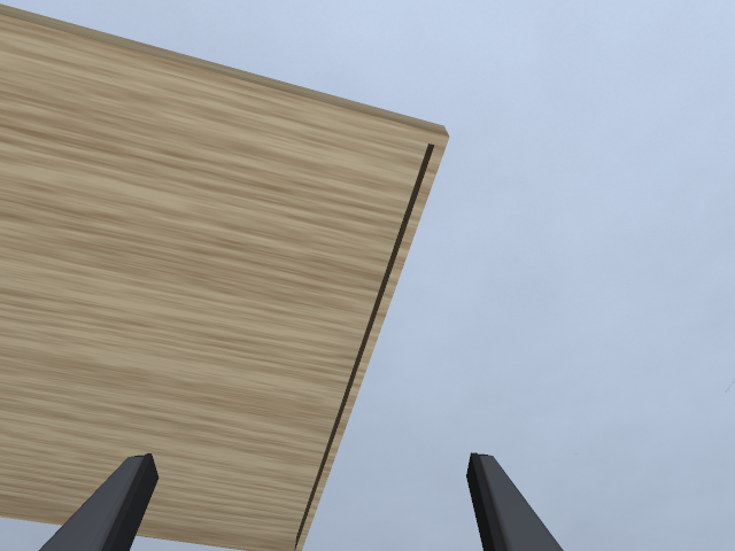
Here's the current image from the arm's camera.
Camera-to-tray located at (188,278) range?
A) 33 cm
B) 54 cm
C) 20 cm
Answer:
C)
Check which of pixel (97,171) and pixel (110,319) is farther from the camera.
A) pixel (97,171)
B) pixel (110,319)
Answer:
B)
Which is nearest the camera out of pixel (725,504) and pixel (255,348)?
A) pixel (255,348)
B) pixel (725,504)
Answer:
A)
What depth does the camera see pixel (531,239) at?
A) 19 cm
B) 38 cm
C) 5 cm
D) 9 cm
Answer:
A)
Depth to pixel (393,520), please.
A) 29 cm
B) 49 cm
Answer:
A)
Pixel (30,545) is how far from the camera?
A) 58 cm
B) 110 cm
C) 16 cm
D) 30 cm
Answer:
D)
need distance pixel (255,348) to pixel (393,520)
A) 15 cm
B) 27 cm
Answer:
A)
